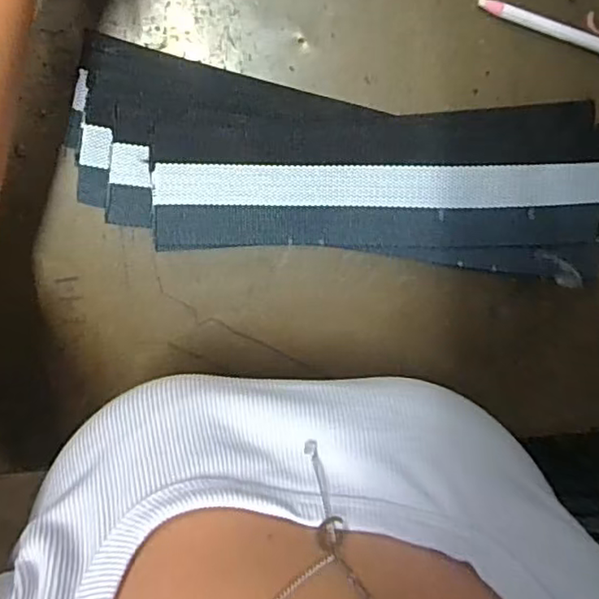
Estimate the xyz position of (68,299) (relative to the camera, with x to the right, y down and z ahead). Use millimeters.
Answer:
(-154, -1, 399)

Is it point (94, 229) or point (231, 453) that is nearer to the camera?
point (231, 453)

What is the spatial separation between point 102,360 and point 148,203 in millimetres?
117

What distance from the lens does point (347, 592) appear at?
230mm

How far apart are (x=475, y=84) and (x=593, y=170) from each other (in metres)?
0.091

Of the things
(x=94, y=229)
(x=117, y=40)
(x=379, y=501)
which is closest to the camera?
(x=379, y=501)

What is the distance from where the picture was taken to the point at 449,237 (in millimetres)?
368

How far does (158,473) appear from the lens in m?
0.263

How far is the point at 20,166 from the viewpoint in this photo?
0.372m

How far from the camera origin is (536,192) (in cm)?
36.4

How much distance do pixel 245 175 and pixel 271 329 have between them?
0.108 m

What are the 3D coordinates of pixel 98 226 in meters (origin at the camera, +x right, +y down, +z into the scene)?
(-0.131, -0.049, 0.385)

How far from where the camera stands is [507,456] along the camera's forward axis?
30.6cm

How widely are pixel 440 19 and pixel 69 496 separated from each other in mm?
330

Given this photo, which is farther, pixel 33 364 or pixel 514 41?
pixel 33 364

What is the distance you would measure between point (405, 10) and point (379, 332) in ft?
0.688

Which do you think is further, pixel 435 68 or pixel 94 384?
pixel 94 384

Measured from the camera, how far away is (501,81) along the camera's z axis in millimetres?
364

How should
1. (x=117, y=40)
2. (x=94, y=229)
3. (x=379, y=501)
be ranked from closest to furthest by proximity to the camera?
(x=379, y=501)
(x=117, y=40)
(x=94, y=229)

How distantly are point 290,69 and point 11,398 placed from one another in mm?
282

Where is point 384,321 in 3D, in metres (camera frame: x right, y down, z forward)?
(0.057, 0.013, 0.410)

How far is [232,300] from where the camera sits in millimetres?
405

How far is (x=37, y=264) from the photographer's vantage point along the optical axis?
391 millimetres
